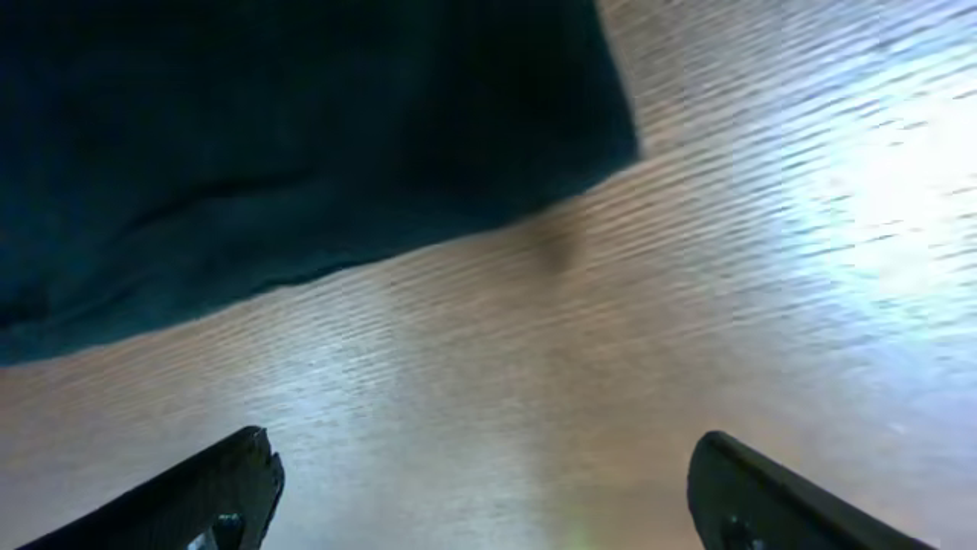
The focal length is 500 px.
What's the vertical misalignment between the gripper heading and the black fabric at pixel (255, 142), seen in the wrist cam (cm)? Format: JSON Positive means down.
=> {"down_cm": -5.1}
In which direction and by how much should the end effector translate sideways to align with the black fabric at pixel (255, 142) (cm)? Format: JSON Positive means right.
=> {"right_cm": -5.4}
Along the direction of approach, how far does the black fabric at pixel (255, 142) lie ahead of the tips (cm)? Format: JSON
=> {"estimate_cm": 4.6}
